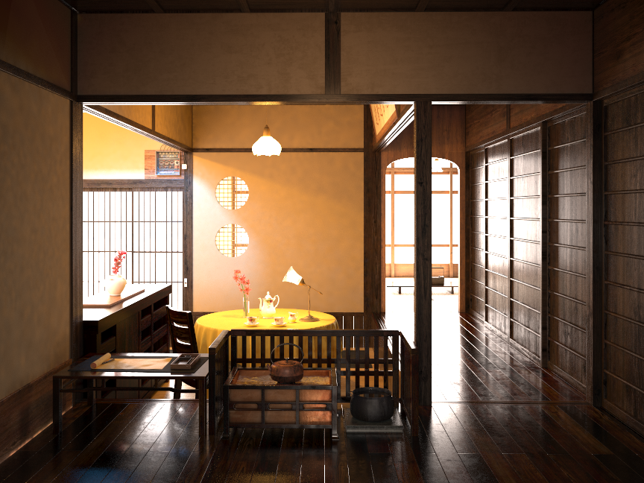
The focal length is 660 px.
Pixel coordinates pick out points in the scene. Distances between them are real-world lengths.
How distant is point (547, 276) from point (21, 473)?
4031 millimetres

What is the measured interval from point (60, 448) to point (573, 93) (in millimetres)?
3777

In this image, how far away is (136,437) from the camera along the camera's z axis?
377 cm

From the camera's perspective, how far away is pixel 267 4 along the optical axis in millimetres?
4179

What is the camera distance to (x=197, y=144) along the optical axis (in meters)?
8.21

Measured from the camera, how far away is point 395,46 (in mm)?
4313

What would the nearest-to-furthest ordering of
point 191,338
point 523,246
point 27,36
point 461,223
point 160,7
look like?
point 27,36 < point 160,7 < point 191,338 < point 523,246 < point 461,223

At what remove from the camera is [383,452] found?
357 cm

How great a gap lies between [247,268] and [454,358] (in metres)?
3.32

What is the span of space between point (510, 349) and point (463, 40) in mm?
3073

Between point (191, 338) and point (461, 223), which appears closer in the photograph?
point (191, 338)

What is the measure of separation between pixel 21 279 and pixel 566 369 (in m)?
3.87

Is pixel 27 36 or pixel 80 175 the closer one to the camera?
pixel 27 36

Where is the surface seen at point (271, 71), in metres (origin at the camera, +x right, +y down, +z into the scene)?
(-0.33, -1.12, 4.32)

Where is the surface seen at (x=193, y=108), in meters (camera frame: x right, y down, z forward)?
(-1.61, -1.67, 8.19)

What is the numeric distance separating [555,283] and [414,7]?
2.46 m

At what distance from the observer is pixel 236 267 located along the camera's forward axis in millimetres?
8284

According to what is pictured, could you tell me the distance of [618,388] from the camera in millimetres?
4202

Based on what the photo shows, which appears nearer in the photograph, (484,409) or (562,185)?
(484,409)

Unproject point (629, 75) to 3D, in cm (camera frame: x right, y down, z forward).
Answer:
(178, -96, 382)

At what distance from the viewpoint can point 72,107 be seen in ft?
14.0

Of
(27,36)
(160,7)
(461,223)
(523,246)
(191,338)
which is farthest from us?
(461,223)

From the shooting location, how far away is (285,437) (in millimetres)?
3796
